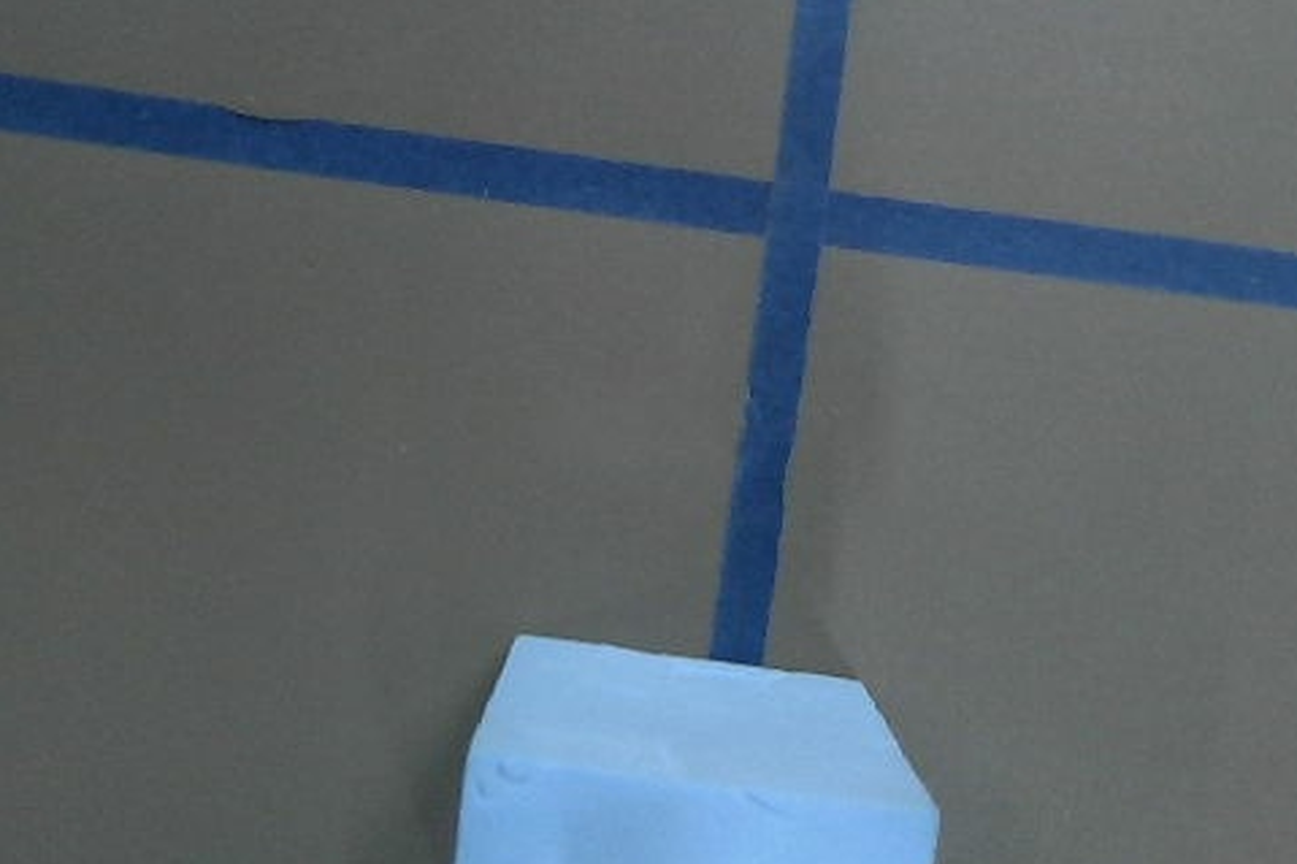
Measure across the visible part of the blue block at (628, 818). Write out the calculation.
Actual size ≈ 6.0 cm
Edge pixels: (463, 807), (936, 839)
Size in the image = √((936 - 463)² + (839 - 807)²) = 474 px
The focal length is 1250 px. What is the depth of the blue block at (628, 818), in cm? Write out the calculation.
Distance = focal length · actual size / size in the image = 1250 · 6.0 / 474 = 15.8 cm
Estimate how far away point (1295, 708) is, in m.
0.22
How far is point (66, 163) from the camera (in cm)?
21.8
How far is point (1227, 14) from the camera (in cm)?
22.1
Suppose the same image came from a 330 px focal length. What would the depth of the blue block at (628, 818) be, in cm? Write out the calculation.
Distance = focal length · actual size / size in the image = 330 · 6.0 / 474 = 4.2 cm
